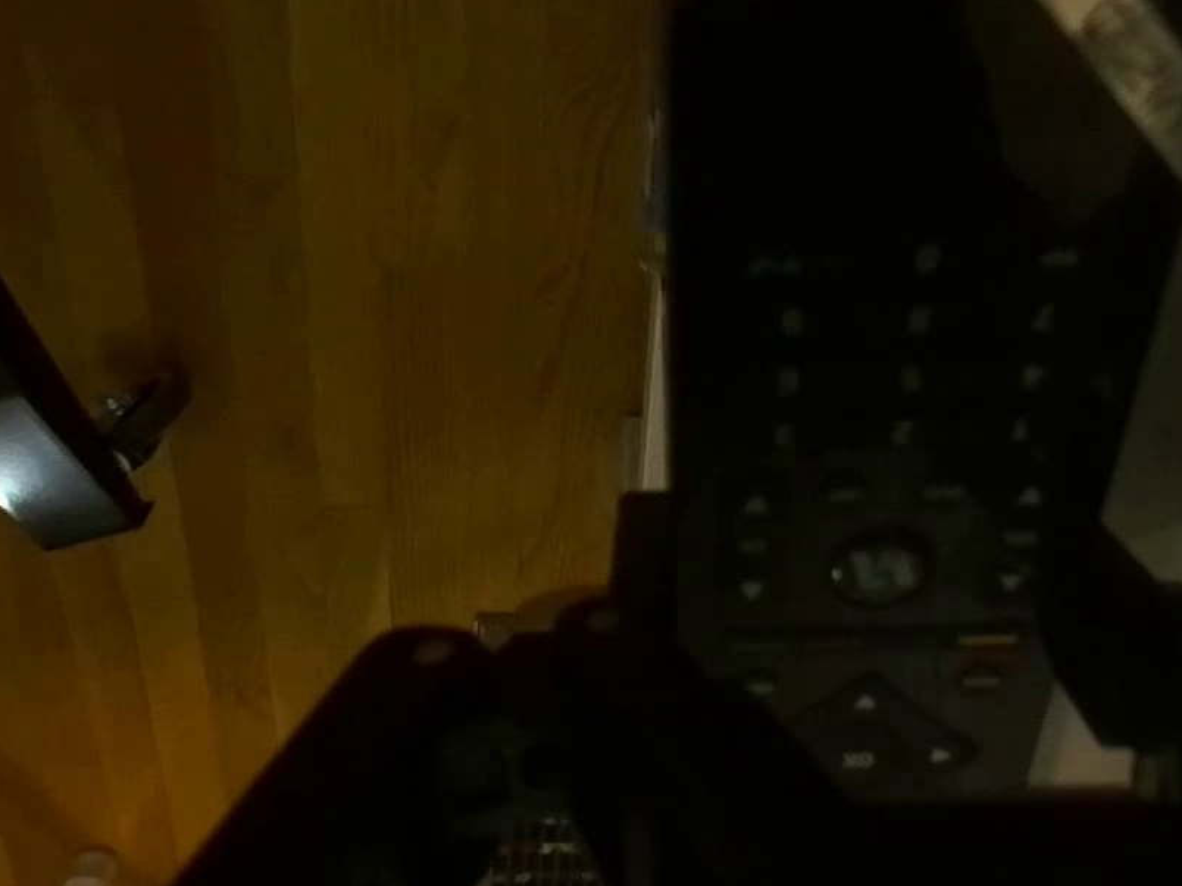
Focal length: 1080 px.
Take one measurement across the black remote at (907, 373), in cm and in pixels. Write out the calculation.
Actual span ≈ 5.6 cm
Edges: (671, 373), (1137, 373)
Apparent span = 1137 − 671 = 466 px
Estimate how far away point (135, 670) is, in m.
0.978
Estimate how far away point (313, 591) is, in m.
0.940
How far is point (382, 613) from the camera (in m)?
0.958
